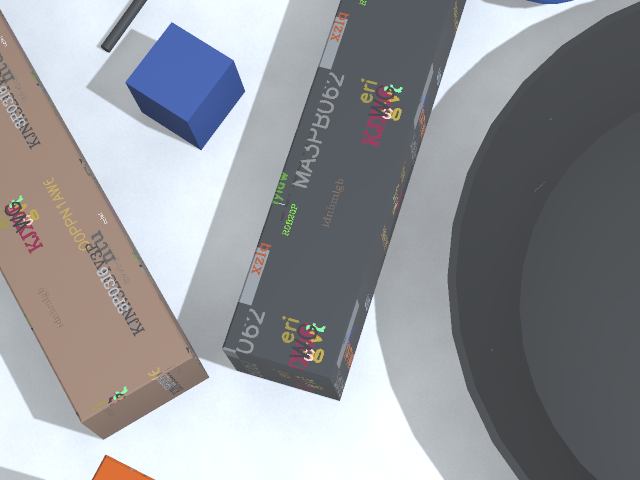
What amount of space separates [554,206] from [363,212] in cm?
8.2

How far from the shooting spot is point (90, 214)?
1.907 feet

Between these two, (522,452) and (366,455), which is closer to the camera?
(522,452)

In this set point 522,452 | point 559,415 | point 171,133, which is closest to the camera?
point 522,452

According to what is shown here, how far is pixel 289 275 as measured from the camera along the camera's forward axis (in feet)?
1.852

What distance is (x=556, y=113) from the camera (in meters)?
0.585

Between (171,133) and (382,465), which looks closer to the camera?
(382,465)

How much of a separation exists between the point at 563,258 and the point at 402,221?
0.066m

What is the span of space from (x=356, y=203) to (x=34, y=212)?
0.409ft

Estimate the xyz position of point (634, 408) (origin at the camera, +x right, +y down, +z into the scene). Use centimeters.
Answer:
(11.9, 6.4, 57.1)

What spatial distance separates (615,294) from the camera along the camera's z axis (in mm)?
585

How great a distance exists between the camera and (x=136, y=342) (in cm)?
56.4

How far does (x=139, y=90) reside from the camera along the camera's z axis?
1.972 feet

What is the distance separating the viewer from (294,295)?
562 millimetres

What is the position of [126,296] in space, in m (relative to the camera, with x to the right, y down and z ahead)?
(-0.073, 0.021, 0.570)

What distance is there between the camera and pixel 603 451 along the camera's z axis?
1.860 ft

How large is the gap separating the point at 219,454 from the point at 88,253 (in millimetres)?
93
